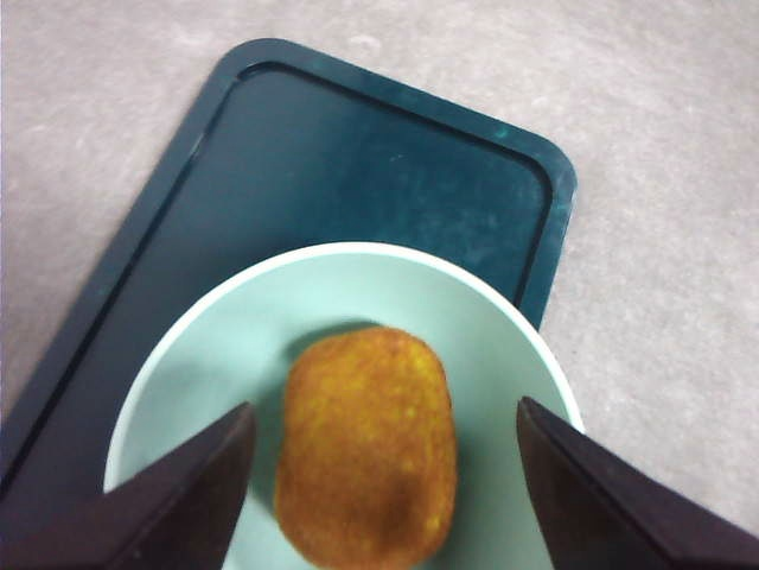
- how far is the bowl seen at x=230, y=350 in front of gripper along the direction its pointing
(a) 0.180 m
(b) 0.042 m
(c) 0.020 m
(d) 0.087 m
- b
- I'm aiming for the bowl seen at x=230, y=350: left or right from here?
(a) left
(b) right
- a
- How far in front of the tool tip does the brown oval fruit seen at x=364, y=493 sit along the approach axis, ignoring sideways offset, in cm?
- 1.3 cm
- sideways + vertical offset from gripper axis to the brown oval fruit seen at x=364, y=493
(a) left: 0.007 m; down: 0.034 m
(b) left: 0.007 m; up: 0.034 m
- a
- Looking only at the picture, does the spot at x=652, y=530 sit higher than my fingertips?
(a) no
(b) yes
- a
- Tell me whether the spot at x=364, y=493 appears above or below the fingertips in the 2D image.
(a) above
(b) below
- b
